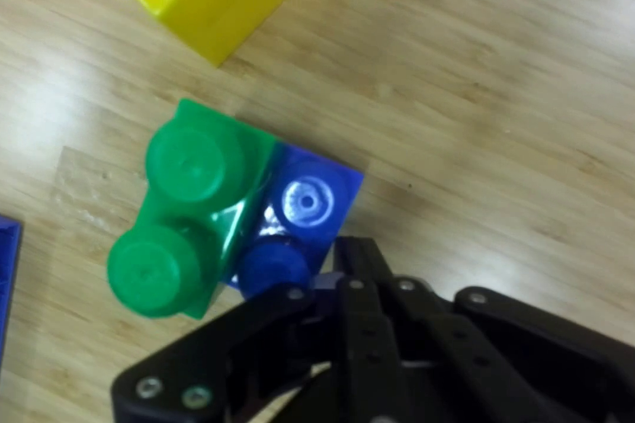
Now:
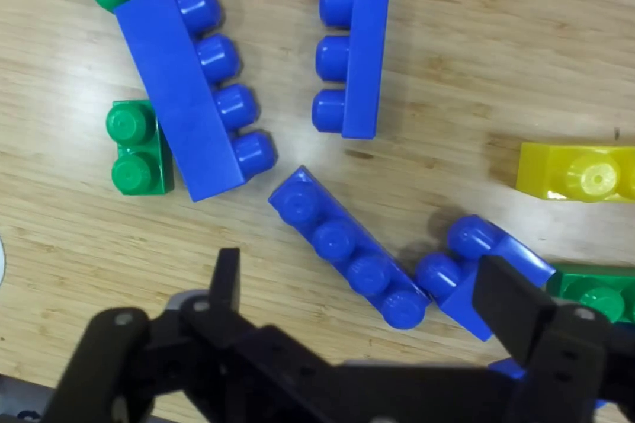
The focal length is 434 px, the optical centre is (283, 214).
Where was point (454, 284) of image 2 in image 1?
out of view
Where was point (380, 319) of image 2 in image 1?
out of view
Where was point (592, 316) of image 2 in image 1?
on the gripper
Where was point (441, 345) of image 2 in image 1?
out of view
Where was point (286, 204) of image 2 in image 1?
out of view
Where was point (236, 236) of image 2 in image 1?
out of view
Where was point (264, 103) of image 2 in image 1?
out of view
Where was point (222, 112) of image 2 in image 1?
out of view
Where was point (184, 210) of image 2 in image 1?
out of view
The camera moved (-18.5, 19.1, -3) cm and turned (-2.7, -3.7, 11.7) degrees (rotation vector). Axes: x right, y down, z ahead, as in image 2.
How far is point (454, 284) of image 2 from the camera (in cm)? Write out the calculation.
Same point in image 1: out of view, so can't triangulate
Estimated depth ≈ 27.3 cm
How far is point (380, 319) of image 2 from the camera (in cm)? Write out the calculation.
Same point in image 1: out of view, so can't triangulate
Estimated depth ≈ 31.2 cm
